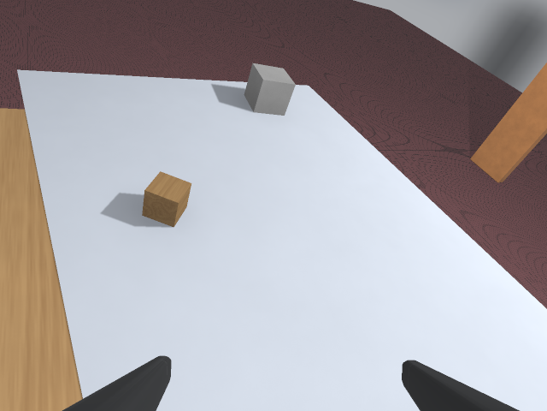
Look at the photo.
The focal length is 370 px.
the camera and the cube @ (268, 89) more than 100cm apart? No
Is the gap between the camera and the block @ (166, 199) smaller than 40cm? Yes
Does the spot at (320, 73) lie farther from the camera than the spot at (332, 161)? Yes
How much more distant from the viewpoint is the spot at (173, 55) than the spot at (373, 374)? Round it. 177cm
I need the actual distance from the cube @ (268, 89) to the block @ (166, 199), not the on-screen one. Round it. 27cm
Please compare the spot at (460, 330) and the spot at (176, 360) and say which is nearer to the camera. The spot at (176, 360)
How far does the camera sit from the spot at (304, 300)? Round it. 31cm
